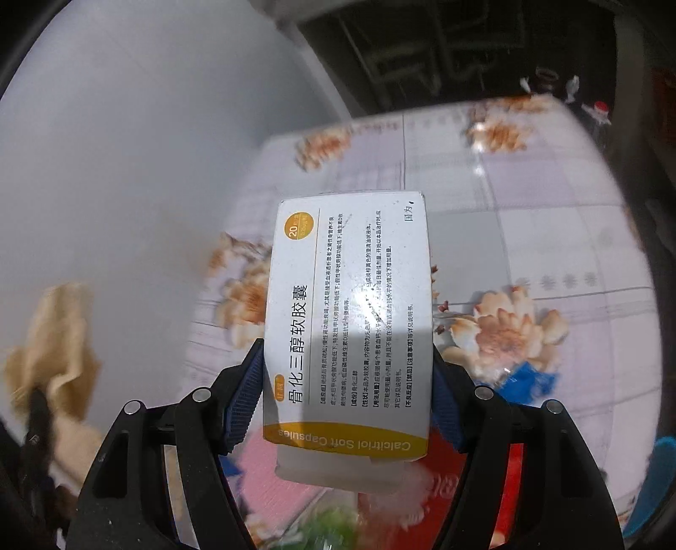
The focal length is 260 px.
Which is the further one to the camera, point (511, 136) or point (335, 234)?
point (511, 136)

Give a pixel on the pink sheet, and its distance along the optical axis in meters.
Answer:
(271, 478), 0.166 meters

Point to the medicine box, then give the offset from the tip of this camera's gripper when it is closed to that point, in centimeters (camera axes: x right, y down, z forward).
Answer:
(351, 305), offset (0.1, -2.6, -3.2)

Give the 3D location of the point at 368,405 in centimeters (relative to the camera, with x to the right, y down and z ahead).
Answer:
(0.9, 4.6, 8.6)

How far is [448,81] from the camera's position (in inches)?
33.92

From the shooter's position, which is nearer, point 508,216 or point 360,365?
point 360,365

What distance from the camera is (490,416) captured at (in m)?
0.059

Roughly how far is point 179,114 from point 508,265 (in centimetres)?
52.7

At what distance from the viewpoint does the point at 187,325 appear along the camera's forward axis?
322 millimetres

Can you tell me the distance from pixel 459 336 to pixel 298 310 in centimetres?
14.3

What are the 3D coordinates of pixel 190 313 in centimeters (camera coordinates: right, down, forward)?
(-22.5, 5.1, 33.0)

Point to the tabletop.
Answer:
[549,203]

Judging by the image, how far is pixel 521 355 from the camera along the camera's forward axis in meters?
0.158

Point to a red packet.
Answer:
(440,495)

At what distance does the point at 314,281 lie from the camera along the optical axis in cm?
10.2

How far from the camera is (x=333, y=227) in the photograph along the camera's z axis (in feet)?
0.357

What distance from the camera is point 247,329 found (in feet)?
0.928

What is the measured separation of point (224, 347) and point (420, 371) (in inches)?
10.55

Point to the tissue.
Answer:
(55, 339)

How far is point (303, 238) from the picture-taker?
4.32 inches

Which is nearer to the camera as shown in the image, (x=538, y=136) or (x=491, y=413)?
(x=491, y=413)

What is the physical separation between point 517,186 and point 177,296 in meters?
0.481
